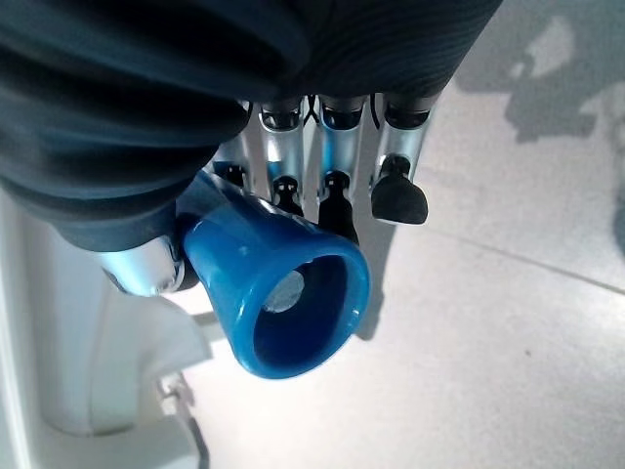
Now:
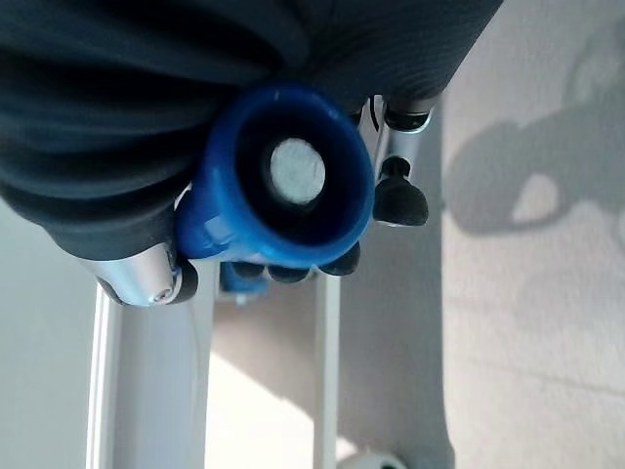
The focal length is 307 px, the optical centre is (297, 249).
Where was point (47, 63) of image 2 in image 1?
on the gripper
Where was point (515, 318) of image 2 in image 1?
[479, 191]
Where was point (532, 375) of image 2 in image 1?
[473, 245]
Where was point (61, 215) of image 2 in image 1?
on the gripper
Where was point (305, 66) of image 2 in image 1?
on the gripper
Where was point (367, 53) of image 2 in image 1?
on the gripper
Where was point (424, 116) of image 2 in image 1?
on the gripper
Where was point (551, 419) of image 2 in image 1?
[475, 282]
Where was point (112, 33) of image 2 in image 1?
on the gripper
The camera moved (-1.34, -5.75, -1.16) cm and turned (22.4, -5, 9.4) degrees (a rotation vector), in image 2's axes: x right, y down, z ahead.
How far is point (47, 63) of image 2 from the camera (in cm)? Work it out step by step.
Match in image 1: it moves with the camera, so can't triangulate
Depth by eye ≈ 4.3 cm
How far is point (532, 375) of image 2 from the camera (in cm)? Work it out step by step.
Match in image 1: (473, 245)
Lens distortion: small
Corrected for the turn = (473, 245) rotated by (-22.4, 5, -9.4) degrees = (529, 338)
Shift in y = 338 − 375 = -37 px
Pixels from centre = 338 − 249 = 89 px
Depth = (focal length × move down − pixels from centre × move ahead) ÷ shift = (307 × (-5.75) − 89 × (-1.16)) ÷ (-37) = (-1765.25 − (-103.24)) ÷ (-37) = -1662.01 ÷ (-37) = 44.9 cm
